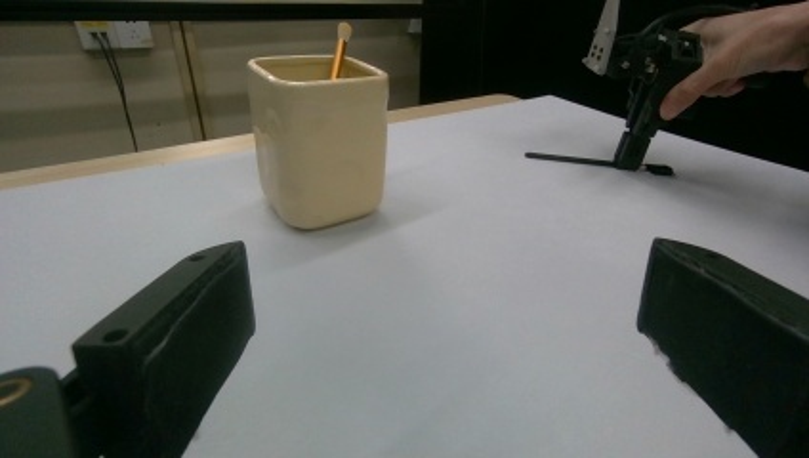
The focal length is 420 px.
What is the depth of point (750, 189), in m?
0.429
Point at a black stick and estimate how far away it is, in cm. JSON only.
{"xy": [573, 161], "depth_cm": 46.2}
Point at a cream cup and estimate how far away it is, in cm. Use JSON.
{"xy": [317, 138], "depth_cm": 26.8}
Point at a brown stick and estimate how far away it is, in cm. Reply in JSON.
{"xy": [340, 50], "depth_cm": 31.9}
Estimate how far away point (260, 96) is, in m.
0.275
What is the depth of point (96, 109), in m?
1.173
